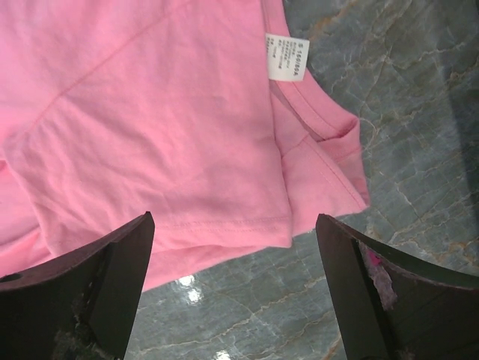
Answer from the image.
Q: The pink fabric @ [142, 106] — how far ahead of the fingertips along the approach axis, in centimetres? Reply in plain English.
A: The pink fabric @ [142, 106] lies ahead of the gripper tips, along the gripper axis, by 9.6cm.
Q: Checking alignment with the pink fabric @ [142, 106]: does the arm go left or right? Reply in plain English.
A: With the gripper as reference, the pink fabric @ [142, 106] sits to the left.
